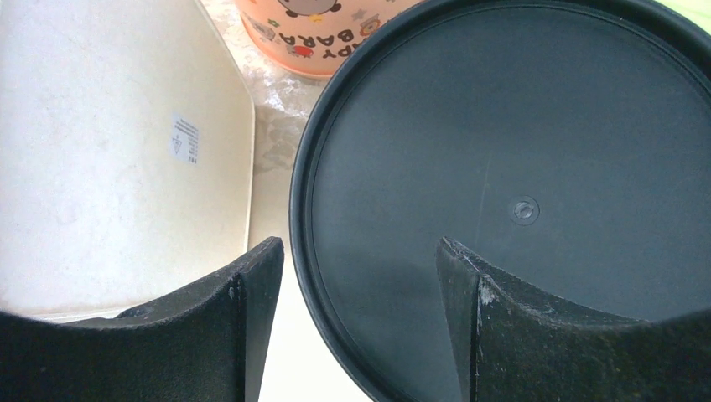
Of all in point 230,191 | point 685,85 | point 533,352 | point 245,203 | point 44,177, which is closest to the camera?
point 533,352

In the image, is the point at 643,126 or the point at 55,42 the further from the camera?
the point at 643,126

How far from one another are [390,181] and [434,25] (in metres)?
0.086

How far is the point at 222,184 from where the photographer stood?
0.348 metres

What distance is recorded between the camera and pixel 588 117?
0.184m

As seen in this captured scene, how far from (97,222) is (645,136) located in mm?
281

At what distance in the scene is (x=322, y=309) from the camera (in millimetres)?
176

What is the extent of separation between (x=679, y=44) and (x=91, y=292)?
31.6 centimetres

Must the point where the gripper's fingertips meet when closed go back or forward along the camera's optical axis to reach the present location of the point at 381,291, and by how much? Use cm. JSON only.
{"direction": "forward", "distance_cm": 3.1}

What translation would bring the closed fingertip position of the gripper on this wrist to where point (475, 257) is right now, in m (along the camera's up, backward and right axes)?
(-0.001, 0.033, 0.038)

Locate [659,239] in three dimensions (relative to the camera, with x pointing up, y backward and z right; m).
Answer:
(-0.017, -0.175, 0.146)

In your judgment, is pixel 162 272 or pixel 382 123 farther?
pixel 162 272

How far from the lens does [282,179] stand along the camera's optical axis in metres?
0.447

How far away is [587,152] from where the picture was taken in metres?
0.182

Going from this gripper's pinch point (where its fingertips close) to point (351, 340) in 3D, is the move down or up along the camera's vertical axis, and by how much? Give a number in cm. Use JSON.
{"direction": "down", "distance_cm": 5.0}

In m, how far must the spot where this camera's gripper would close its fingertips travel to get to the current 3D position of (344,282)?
0.040

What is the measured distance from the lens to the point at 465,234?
0.182m

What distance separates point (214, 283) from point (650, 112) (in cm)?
21.5

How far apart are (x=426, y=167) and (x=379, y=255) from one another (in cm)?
5.1

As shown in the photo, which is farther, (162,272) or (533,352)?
(162,272)

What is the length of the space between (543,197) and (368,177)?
8.9 cm

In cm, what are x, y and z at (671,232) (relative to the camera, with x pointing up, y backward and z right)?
(-1.3, -17.5, 15.2)

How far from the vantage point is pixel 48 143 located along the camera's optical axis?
0.154 m

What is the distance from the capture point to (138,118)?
0.703 feet

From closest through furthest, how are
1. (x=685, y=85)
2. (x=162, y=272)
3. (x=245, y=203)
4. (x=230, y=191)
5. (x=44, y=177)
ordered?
(x=44, y=177), (x=685, y=85), (x=162, y=272), (x=230, y=191), (x=245, y=203)

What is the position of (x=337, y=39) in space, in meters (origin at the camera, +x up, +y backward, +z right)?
(0.171, -0.370, -0.025)

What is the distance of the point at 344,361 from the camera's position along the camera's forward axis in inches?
6.70
